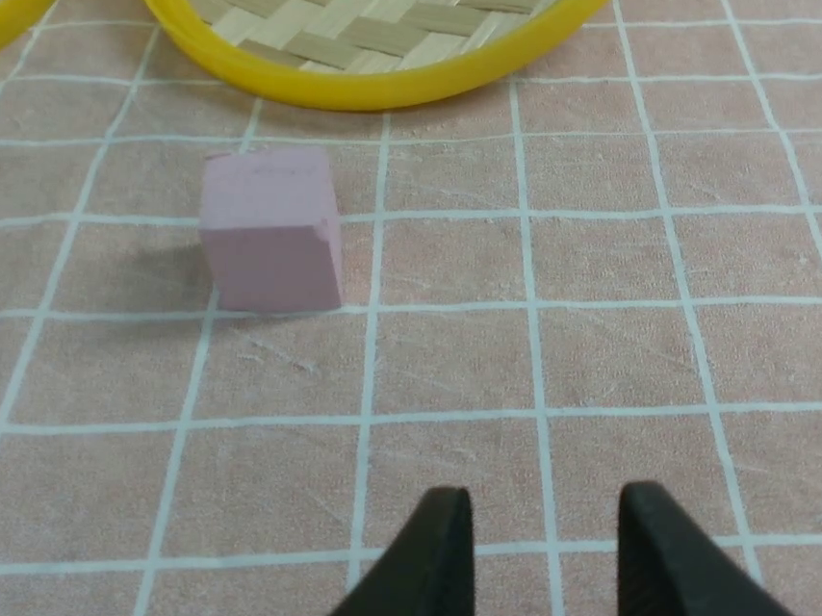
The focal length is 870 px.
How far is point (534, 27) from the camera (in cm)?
31.5
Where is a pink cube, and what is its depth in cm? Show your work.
Position in the image: (269, 216)
Endpoints: (264, 151), (275, 312)
Size in pixels = √((275 - 264)² + (312 - 151)²) = 161 px
Real size ≈ 4.7 cm
Distance from the camera = focal length × real size / size in pixels = 870 × 4.7 / 161 = 25.4 cm
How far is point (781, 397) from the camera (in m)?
0.245
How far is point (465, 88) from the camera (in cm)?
32.2
